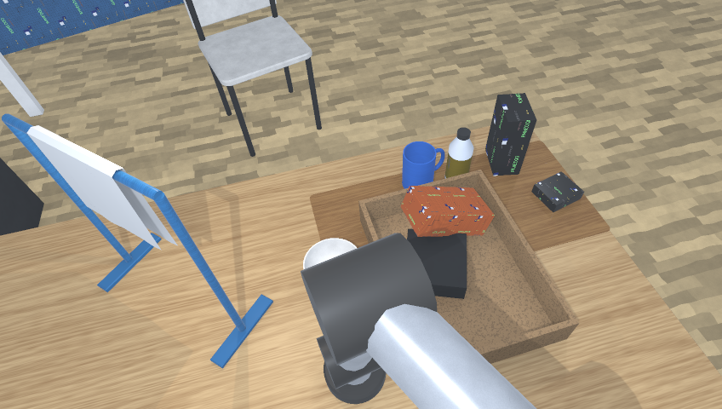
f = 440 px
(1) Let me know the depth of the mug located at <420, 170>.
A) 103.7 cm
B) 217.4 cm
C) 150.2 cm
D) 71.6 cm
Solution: A
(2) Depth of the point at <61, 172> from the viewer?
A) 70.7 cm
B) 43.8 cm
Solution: A
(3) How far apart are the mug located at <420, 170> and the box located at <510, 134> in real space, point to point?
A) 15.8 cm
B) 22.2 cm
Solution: B
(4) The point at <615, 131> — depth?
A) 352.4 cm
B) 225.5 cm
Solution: B
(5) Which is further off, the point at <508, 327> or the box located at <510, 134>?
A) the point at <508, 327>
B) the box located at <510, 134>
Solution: B
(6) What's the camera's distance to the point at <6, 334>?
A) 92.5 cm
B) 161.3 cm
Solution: A
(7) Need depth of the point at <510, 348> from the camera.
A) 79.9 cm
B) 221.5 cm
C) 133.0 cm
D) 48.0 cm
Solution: A
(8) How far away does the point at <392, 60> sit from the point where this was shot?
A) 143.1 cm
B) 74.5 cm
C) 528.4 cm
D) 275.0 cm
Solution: D
